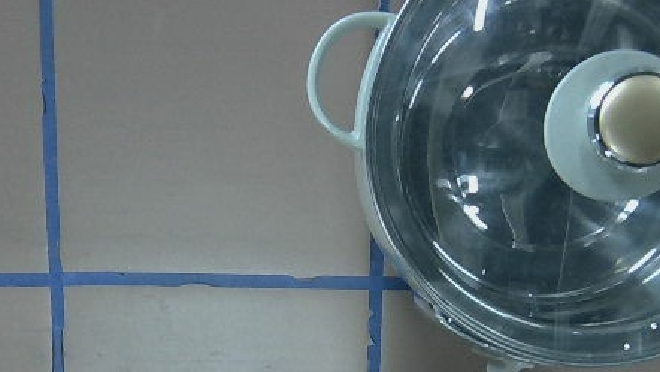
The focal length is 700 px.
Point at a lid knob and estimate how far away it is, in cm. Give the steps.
Location: (642, 115)
Edges: (643, 73), (643, 166)
Size in the image = 166 - 73 = 93 px
True size ≈ 3.9 cm
Distance = focal length × true size / size in the image = 700 × 3.9 / 93 = 29.4 cm
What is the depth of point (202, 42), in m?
0.494
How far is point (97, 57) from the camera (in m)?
0.499
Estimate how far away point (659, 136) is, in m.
0.297
